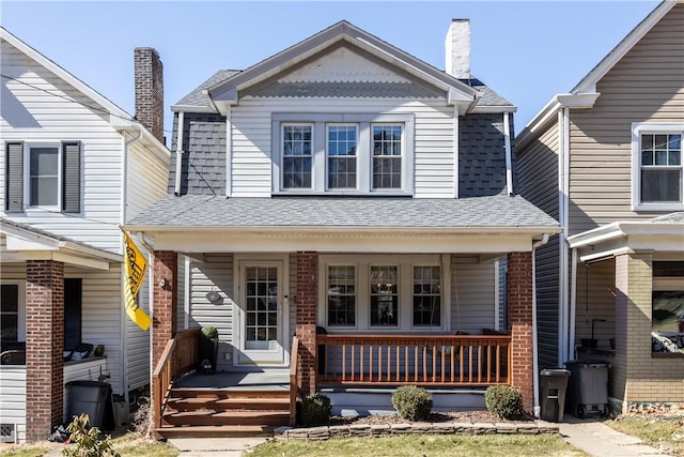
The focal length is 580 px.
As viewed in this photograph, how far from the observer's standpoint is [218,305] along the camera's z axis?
12320 mm

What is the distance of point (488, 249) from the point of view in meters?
9.91

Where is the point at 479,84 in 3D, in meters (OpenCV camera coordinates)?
(3.21, -3.37, 13.56)

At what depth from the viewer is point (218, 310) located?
12312 mm

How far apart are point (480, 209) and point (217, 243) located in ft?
15.8

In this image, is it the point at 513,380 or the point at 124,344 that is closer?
the point at 513,380

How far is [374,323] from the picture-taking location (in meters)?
12.2

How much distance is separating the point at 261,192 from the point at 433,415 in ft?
17.4

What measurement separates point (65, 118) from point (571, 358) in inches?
458

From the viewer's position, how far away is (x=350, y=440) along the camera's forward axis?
8.70 meters

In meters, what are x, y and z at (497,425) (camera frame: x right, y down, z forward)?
(2.40, 3.04, 8.95)

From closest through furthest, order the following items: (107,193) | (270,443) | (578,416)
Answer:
(270,443)
(578,416)
(107,193)

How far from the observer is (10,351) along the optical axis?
10836mm

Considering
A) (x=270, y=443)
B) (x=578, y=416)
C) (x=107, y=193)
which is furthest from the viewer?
(x=107, y=193)

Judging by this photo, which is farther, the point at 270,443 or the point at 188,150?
the point at 188,150

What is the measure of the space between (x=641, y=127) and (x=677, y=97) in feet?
3.27

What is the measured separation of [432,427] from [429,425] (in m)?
0.09

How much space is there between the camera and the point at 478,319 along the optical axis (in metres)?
12.3

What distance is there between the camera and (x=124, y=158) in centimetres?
1229

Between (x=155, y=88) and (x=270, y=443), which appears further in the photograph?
(x=155, y=88)

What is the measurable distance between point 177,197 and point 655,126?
391 inches

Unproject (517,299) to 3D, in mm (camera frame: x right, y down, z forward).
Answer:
(2974, 1193, 9812)

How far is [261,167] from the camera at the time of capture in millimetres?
11617
